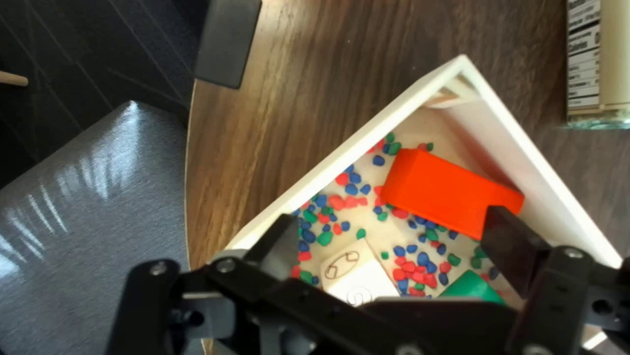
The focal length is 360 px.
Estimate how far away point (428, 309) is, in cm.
9.2
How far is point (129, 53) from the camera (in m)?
1.202
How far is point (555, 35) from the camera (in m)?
0.196
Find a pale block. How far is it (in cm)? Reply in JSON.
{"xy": [359, 273], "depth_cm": 18.3}
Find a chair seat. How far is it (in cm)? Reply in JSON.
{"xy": [109, 231], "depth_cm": 85.0}
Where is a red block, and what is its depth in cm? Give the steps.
Pixel: (443, 192)
Edge pixels: (438, 224), (465, 168)
Apparent size = √((465 - 438)² + (224 - 168)²) = 62 px
Real size ≈ 3.0 cm
Depth = focal length × real size / apparent size = 360 × 3.0 / 62 = 17.4 cm
